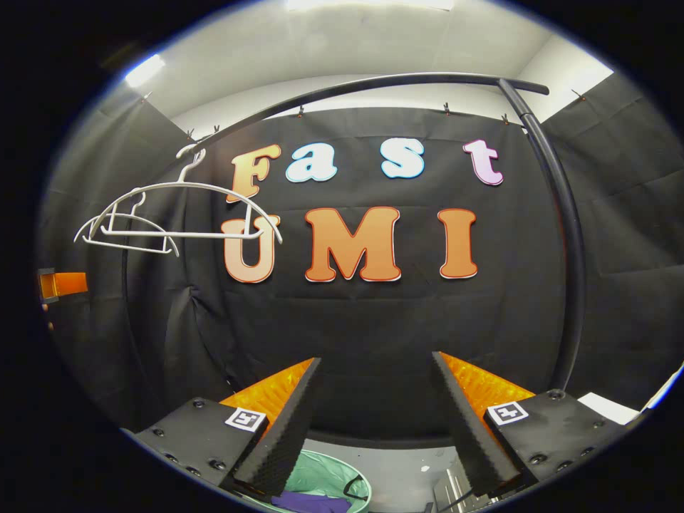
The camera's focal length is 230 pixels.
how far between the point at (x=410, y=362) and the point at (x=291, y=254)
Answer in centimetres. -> 70.3cm.
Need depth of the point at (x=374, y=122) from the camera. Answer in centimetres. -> 97.3cm.
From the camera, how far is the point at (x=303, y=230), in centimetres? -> 92.2cm.
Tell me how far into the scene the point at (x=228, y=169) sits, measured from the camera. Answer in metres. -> 1.076m.
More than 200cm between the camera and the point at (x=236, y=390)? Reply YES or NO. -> NO.
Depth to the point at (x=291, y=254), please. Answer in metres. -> 0.924m.
